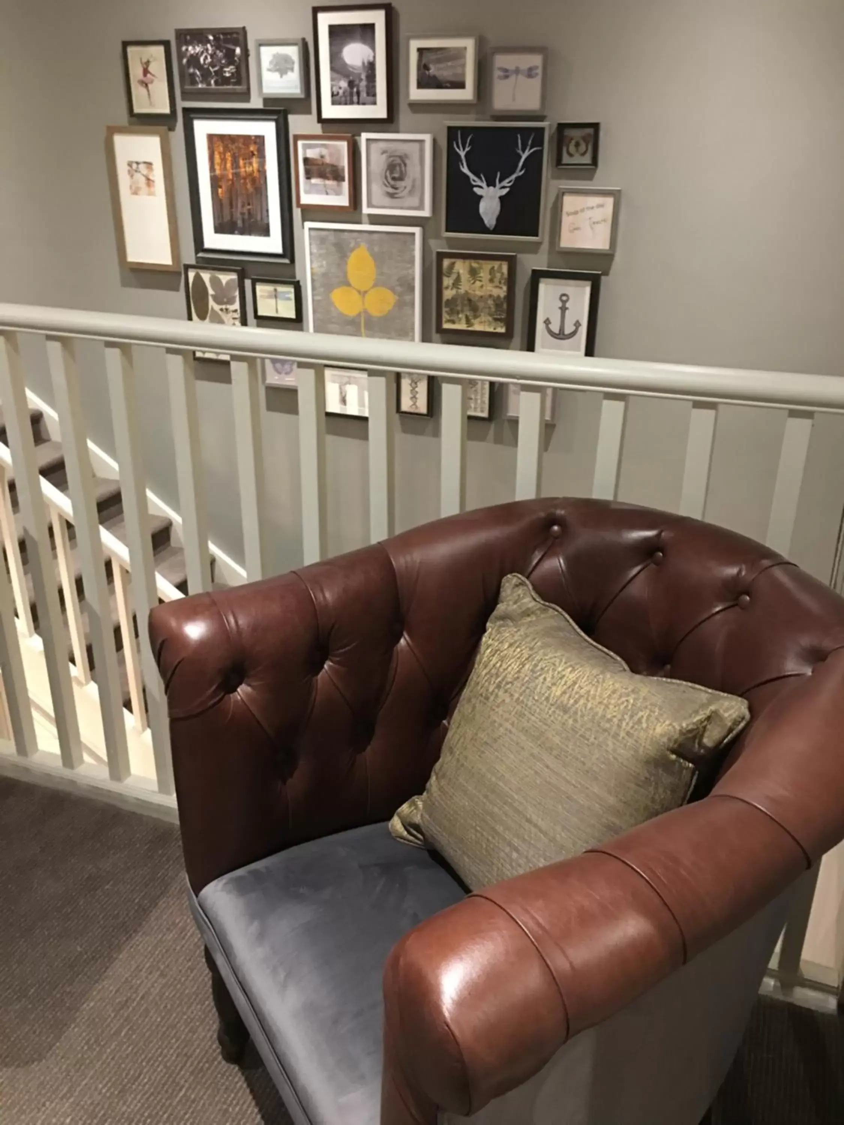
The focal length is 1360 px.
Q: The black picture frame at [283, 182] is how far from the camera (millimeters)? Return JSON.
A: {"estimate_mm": 4095}
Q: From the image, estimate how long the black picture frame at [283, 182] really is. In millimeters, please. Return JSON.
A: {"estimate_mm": 462}
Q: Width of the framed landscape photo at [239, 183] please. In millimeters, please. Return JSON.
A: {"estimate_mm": 308}
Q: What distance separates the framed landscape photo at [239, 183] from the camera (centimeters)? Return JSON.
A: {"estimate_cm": 414.6}
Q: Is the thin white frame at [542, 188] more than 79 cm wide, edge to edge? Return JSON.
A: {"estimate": false}
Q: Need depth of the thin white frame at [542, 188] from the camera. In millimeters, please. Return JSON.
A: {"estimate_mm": 3786}
